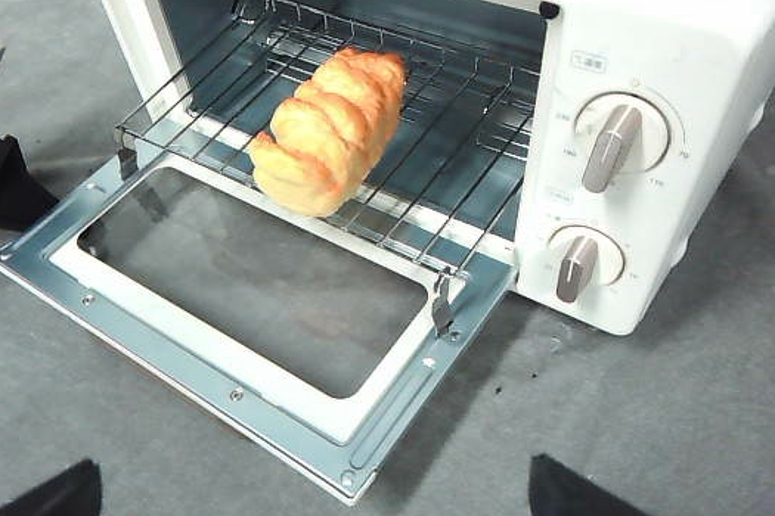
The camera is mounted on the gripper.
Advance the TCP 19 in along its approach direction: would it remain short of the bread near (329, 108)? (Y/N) N
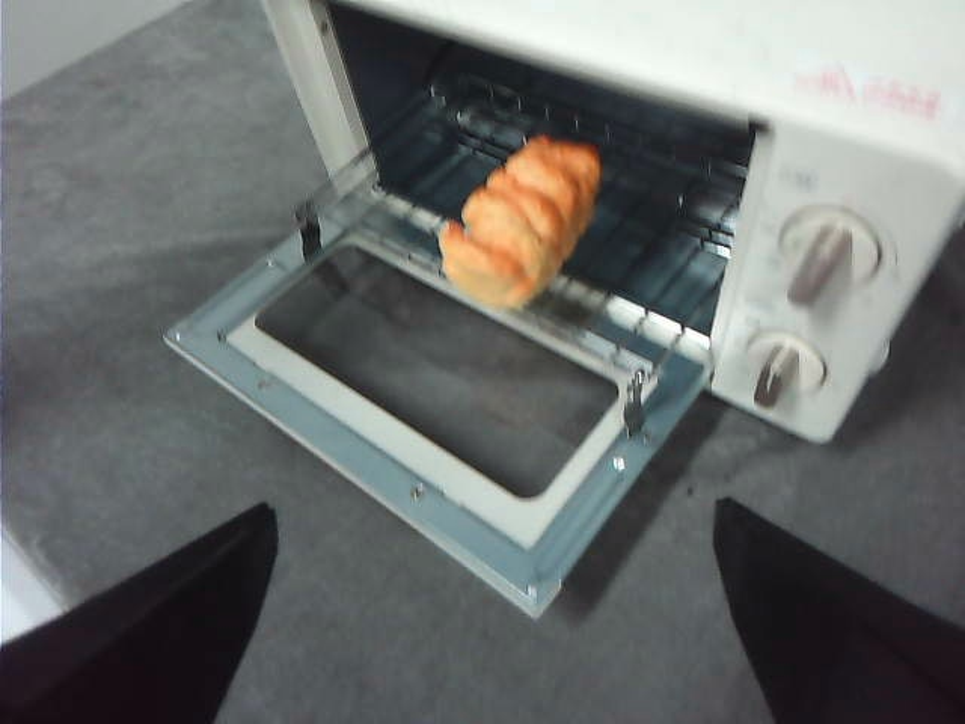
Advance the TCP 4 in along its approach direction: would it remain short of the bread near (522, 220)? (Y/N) Y
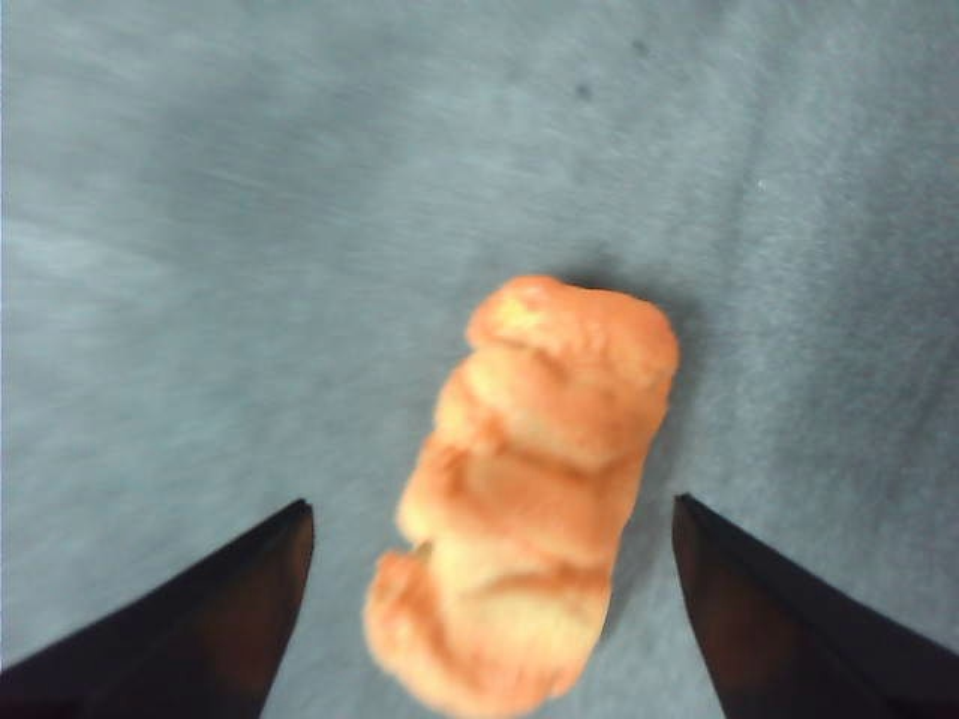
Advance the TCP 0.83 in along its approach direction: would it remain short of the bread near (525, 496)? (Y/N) Y
